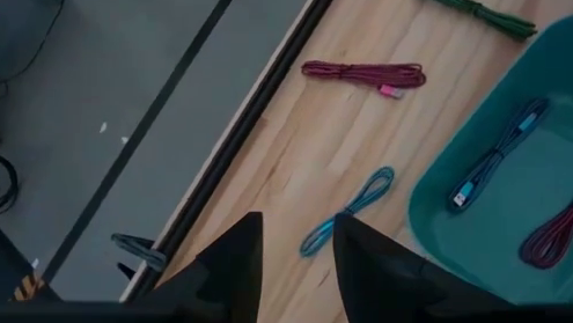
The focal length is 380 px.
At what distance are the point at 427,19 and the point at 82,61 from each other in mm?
2084

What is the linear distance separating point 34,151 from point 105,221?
715 millimetres

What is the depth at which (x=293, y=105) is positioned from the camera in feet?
1.825

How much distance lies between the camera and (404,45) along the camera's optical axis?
533 millimetres

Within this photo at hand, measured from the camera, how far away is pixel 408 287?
0.217 feet

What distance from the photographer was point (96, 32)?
6.933 ft

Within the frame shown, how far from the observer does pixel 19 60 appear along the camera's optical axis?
226.9 cm

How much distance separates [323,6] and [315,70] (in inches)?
4.57

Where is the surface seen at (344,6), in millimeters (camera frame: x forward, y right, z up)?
(587, 89, 240)

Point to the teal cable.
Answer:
(349, 210)

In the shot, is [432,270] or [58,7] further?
[58,7]

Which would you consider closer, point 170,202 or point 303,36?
point 303,36

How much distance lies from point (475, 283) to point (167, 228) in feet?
1.320

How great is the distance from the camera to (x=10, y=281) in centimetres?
172.3

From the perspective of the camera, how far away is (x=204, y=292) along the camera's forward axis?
61mm

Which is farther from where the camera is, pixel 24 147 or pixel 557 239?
pixel 24 147

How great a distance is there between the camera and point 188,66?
179.6 centimetres

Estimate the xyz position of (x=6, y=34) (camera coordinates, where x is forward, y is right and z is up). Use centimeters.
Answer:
(241.1, -187.2, 85.1)
